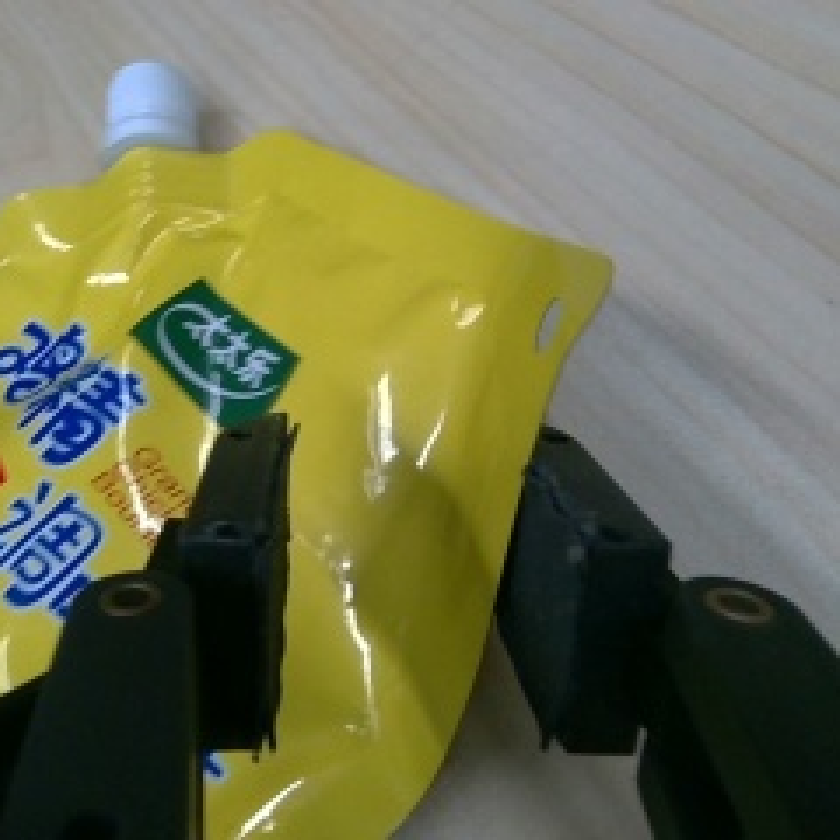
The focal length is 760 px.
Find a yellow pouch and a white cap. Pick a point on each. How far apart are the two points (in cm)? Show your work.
Yellow pouch: at (197, 292), depth ≈ 14.8 cm
White cap: at (152, 96), depth ≈ 15.8 cm
Offset across the image ≈ 4.4 cm
Depth offset = 15.8 − 14.8 = 1.0 cm
Distance = √(offset across the image² + depth offset²) = √(4.4² + 1.0²) = 4.5 cm
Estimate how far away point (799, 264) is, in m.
0.129
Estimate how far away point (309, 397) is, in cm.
13.3
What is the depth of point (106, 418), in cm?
13.9
